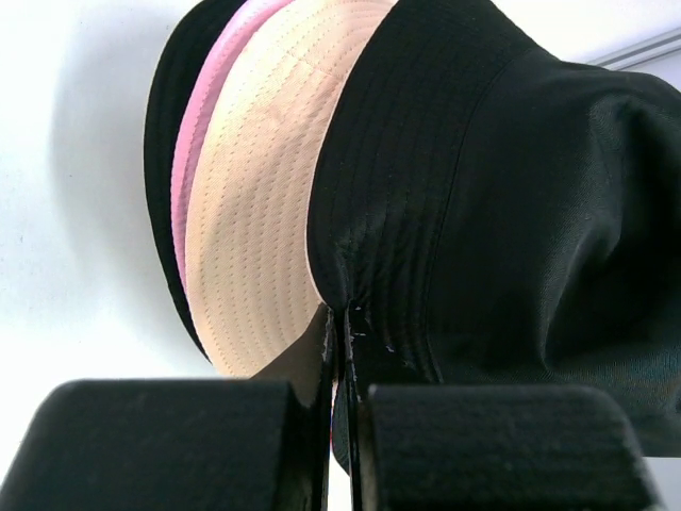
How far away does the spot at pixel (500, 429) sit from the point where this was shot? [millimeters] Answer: 33
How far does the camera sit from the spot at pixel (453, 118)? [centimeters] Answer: 13.8
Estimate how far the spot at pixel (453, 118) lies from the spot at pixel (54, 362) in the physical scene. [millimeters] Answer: 232
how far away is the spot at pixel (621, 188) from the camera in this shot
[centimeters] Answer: 13.1
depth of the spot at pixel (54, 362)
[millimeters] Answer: 222
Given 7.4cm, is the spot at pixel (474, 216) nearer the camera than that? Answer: No.
